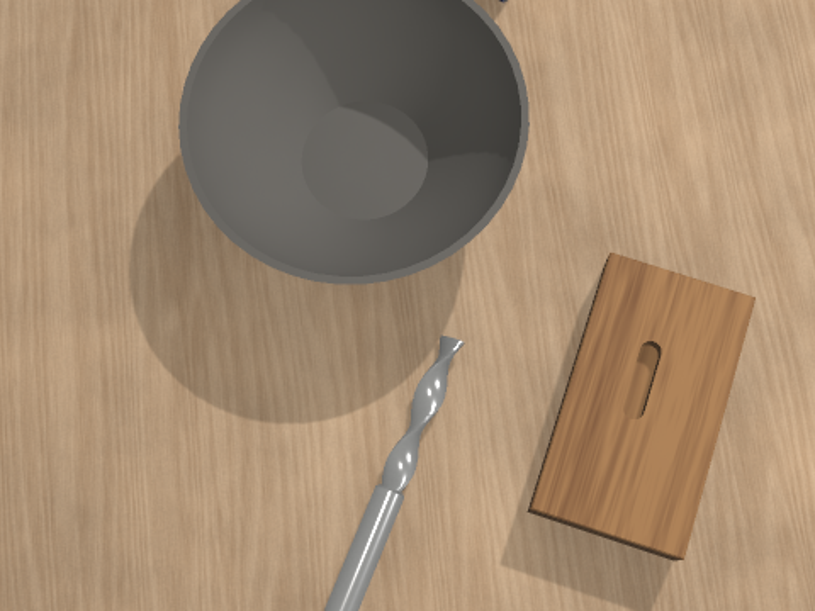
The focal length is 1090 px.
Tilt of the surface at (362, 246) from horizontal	45 degrees
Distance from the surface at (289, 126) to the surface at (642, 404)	15 cm
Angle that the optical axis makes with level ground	76 degrees
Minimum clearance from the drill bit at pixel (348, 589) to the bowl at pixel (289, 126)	3 cm
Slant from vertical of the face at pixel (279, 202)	46 degrees
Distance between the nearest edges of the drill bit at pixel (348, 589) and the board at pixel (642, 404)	4 cm
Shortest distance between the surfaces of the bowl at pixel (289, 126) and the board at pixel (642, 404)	4 cm
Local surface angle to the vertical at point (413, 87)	48 degrees
